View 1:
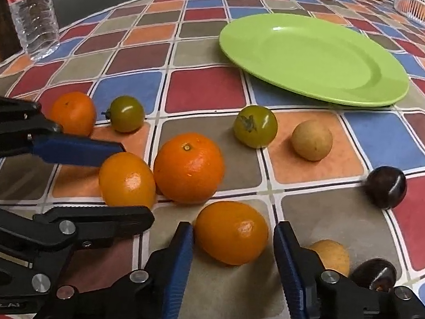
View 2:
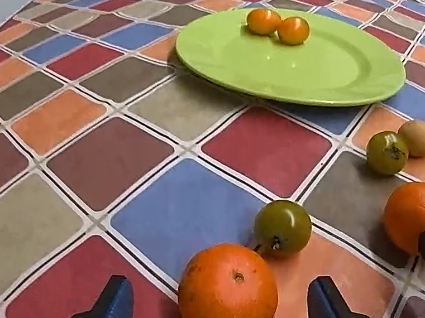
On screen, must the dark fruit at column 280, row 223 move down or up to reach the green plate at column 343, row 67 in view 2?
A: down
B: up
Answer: B
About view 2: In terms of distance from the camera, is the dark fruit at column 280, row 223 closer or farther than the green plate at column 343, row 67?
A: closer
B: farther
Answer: A
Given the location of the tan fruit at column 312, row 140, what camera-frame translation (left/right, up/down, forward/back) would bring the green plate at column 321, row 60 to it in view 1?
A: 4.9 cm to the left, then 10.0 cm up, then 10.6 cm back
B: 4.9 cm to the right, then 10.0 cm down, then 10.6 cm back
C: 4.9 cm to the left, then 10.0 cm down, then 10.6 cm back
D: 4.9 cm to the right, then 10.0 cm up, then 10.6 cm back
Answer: C
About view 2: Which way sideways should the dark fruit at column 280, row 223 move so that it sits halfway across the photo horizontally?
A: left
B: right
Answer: A
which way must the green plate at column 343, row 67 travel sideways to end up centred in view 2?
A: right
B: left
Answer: B
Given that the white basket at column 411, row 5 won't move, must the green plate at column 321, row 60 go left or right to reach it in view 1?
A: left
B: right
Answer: B
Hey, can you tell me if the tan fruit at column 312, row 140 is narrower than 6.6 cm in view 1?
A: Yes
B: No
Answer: A
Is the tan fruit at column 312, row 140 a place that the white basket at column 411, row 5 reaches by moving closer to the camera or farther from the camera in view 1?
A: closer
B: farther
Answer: A
